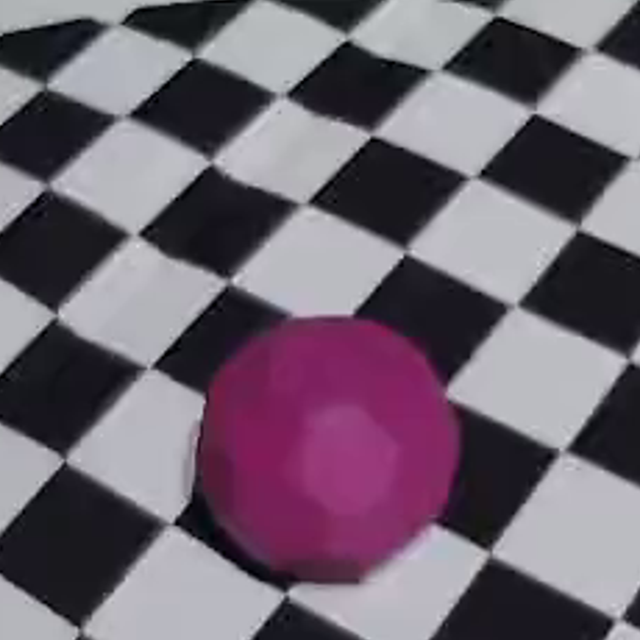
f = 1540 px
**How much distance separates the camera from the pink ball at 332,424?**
19 centimeters

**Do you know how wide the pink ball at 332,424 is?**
3 centimeters

